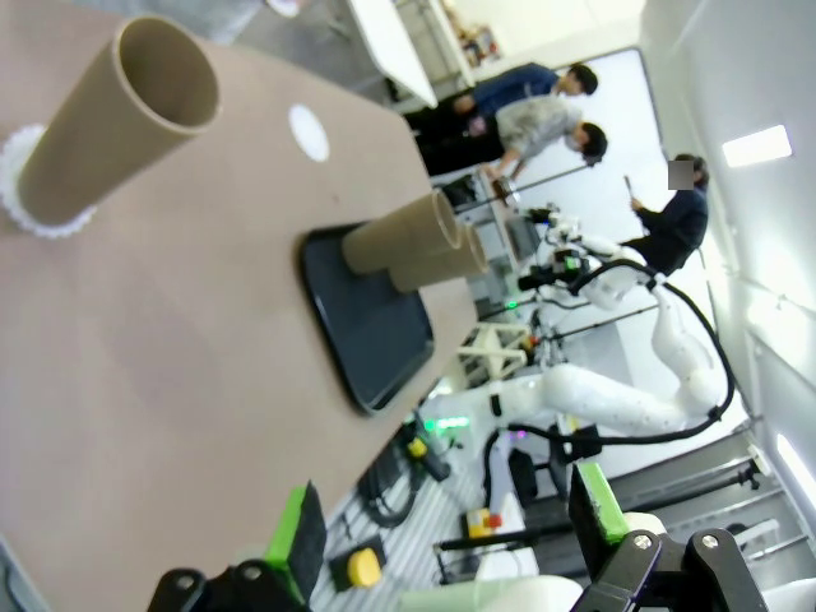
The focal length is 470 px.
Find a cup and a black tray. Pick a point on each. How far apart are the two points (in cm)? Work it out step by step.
Cup: at (423, 228), depth ≈ 61.8 cm
Black tray: at (378, 332), depth ≈ 70.6 cm
Difference across the image ≈ 15.6 cm
Depth difference = 70.6 − 61.8 = 8.8 cm
Straight-line distance = √(difference across the image² + depth difference²) = √(15.6² + 8.8²) = 17.9 cm
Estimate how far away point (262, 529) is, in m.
0.382
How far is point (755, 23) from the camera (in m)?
1.576
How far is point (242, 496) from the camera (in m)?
0.378
